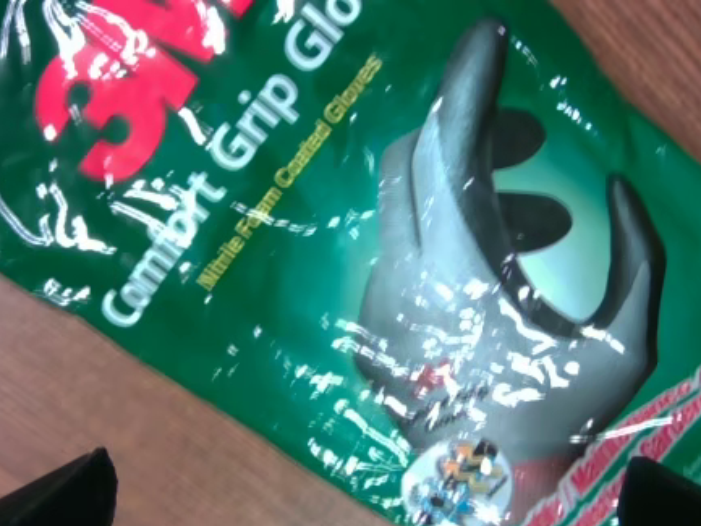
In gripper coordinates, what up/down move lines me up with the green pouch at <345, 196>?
3.9 centimeters up
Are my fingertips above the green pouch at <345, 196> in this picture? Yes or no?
no
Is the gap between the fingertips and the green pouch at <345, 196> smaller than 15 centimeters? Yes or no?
yes
